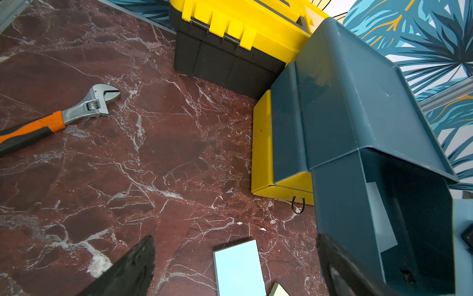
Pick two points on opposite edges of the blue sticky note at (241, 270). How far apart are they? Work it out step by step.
Real size ≈ 7.8 cm
Edges: (215, 276), (261, 267)
Apparent size = √((261 − 215)² + (276 − 267)²) = 47 px
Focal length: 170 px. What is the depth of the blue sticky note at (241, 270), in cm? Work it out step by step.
Distance from the camera = focal length × real size ÷ apparent size = 170 × 7.8 ÷ 47 = 28.2 cm
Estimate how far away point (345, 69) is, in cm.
19.9
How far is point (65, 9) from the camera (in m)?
0.319
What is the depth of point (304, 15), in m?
0.338
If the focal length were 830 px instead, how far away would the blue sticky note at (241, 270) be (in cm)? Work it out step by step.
Distance from the camera = focal length × real size ÷ apparent size = 830 × 7.8 ÷ 47 = 137.7 cm
